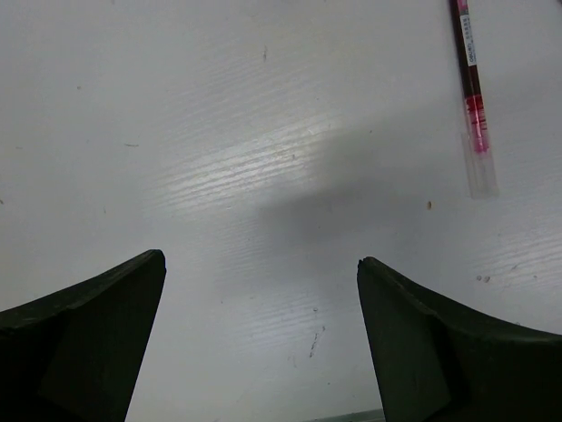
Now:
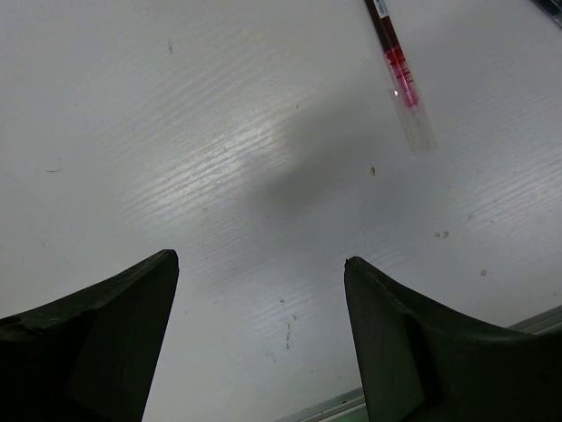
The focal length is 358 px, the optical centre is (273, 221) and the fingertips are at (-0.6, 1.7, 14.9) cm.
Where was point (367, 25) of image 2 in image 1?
[453, 69]
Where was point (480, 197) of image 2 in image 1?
[529, 251]
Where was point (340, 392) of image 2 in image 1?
[351, 411]
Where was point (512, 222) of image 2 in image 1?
[555, 281]
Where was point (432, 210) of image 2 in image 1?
[478, 254]
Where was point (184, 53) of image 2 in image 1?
[276, 62]
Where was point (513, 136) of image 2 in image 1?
out of view
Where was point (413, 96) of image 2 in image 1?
[484, 144]
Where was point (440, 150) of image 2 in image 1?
[499, 198]
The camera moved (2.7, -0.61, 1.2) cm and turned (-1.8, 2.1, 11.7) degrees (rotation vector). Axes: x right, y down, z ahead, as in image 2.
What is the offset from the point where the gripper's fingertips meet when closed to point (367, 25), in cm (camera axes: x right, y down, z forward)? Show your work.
In image 1: (453, 69)
Lens distortion: small
With the camera's turn undone = (453, 69) rotated by (1.8, -2.1, -11.7) degrees = (404, 26)
Shift in x = 404 - 367 = 37 px
Pixels from centre = 404 - 273 = 131 px
Depth = (focal length × move right - pixels from centre × move ahead) / shift = (358 × 2.7 - 131 × 1.2) / 37 = (966.6 - 157.2) / 37 = 809.4 / 37 = 21.9 cm
Right of the camera = (x - centre x) × depth / focal length = (367 - 273) × 21.9 / 358 = 5.8 cm
Down from the camera = (y - centre y) × depth / focal length = (25 - 221) × 21.9 / 358 = -12.0 cm
From the fingertips = (right, down, depth) - fingertips = (5.8, -12.0, 21.9) - (-0.6, 1.7, 14.9) = (6.4, -13.7, 7.0) cm
Between the fingers? no
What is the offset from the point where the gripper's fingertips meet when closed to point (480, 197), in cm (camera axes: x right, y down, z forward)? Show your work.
In image 1: (529, 251)
Lens distortion: small
With the camera's turn undone = (529, 251) rotated by (1.8, -2.1, -11.7) degrees = (509, 189)
Shift in x = 509 - 480 = 29 px
Pixels from centre = 509 - 273 = 236 px
Depth = (focal length × move right - pixels from centre × move ahead) / shift = (358 × 2.7 - 236 × 1.2) / 29 = (966.6 - 283.2) / 29 = 683.4 / 29 = 23.6 cm
Right of the camera ≈ 13.8 cm
Down from the camera ≈ -1.6 cm
From the fingertips = (right, down, depth) - fingertips = (13.8, -1.6, 23.6) - (-0.6, 1.7, 14.9) = (14.4, -3.3, 8.7) cm
Between the fingers? no
